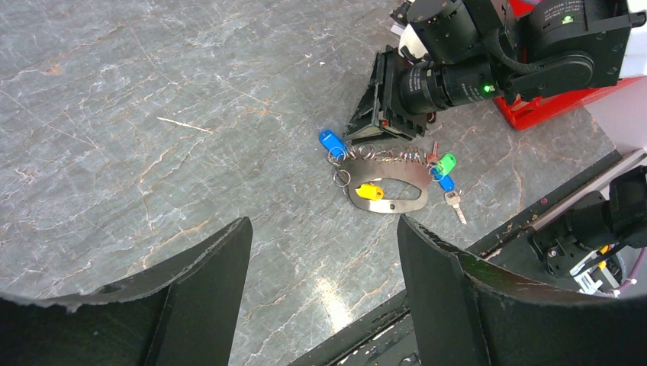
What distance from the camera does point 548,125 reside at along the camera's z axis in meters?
0.61

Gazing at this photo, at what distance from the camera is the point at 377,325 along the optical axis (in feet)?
1.29

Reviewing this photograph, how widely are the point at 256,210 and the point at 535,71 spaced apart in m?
0.32

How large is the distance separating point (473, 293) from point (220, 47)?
50.1 cm

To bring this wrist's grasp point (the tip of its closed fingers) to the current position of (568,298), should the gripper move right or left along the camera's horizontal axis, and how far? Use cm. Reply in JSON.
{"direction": "right", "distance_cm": 4.7}

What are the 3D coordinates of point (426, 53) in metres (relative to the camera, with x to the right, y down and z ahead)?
(0.112, -0.149, 0.376)

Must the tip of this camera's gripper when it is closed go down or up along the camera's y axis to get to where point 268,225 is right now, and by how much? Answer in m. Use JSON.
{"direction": "down", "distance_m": 0.032}

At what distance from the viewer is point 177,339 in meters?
0.07

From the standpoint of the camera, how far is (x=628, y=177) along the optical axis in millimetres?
431

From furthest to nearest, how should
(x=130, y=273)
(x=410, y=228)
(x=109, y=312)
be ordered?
(x=130, y=273) → (x=410, y=228) → (x=109, y=312)

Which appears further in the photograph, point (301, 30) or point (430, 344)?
point (301, 30)

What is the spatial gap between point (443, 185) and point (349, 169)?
0.491 feet

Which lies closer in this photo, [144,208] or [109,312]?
[109,312]

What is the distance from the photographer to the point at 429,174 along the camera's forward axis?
49.0 centimetres

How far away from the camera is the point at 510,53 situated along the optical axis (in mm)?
278

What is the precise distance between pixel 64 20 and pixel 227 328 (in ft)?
1.70

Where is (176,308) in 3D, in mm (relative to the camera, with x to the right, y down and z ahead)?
(-34, 28, 74)

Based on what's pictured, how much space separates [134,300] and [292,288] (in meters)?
0.34

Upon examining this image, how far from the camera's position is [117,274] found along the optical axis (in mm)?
340

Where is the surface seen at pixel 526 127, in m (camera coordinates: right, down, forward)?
(0.341, -0.097, 0.563)

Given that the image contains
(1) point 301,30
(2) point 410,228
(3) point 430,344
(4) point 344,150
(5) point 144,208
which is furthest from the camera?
(1) point 301,30

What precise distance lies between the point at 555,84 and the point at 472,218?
10.12 inches

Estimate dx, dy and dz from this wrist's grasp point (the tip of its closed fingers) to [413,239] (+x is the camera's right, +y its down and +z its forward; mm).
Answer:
(34, 2, -25)

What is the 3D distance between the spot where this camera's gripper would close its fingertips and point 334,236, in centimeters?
27.4

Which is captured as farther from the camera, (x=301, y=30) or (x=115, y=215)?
(x=301, y=30)

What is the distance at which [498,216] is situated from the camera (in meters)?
0.50

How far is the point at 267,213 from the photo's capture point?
40.7cm
